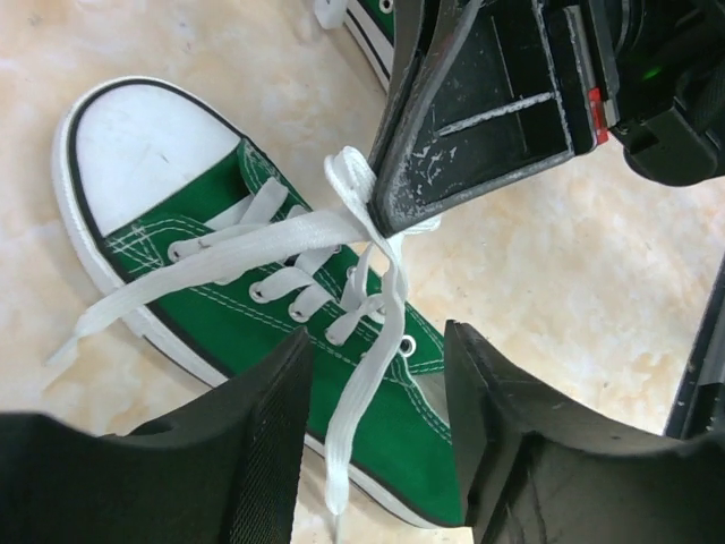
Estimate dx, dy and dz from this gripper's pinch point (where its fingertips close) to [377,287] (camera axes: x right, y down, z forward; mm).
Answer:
(0, -13, 58)

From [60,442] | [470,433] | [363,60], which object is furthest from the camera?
[363,60]

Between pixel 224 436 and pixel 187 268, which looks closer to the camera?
pixel 224 436

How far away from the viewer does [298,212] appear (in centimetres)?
20.4

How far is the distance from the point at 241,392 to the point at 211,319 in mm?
113

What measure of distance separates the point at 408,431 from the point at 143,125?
0.17 meters

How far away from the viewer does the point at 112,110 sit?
195 mm

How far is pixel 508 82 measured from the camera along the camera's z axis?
0.17m

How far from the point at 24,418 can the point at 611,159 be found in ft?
1.53

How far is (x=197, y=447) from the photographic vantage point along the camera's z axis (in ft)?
0.19

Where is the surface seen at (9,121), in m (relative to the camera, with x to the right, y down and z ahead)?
(-0.150, -0.064, 0.213)

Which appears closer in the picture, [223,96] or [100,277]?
[100,277]

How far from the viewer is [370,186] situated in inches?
5.65

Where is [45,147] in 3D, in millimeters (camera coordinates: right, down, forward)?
(-137, -54, 217)

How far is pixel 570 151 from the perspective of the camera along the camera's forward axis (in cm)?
17.0

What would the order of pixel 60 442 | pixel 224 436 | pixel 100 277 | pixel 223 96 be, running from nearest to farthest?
pixel 60 442 < pixel 224 436 < pixel 100 277 < pixel 223 96

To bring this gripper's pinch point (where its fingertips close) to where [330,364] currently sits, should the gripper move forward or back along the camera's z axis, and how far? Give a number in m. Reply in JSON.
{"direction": "forward", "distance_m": 0.053}

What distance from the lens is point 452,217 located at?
315 mm

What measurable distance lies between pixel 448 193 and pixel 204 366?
0.12 metres

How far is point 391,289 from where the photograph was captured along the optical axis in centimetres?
15.9

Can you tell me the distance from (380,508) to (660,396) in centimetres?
25.6

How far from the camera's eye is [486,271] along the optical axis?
31.6 centimetres

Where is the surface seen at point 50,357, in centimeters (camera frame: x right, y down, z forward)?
(-12.3, 3.4, 19.8)

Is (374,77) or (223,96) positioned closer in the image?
(223,96)

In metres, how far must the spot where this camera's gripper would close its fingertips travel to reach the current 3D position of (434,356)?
0.06

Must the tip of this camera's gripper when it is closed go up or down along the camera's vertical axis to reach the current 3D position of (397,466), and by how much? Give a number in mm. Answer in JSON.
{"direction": "down", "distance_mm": 66}

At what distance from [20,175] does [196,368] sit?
110 millimetres
